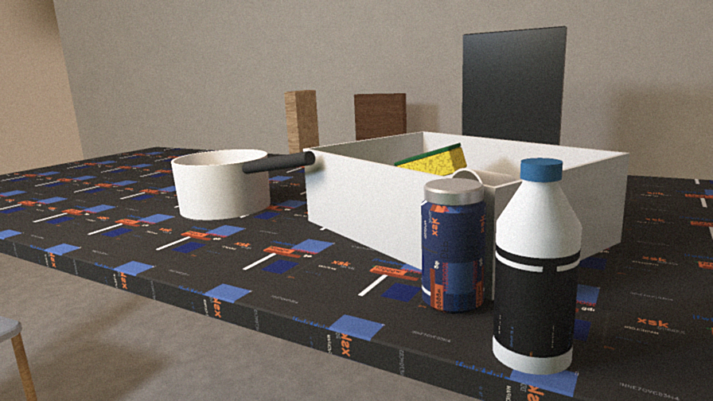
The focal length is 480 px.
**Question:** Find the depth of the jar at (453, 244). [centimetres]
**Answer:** 45

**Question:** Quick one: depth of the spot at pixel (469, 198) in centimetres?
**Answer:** 45

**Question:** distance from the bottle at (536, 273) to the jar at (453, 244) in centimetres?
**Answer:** 11

